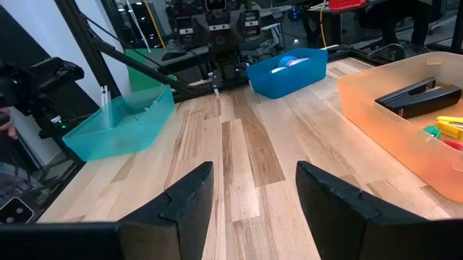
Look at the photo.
the orange bin at pixel (432, 159) fingertip range	23.0 centimetres.
the black stapler at pixel (420, 98) distance (gripper tips)	38.2 centimetres.
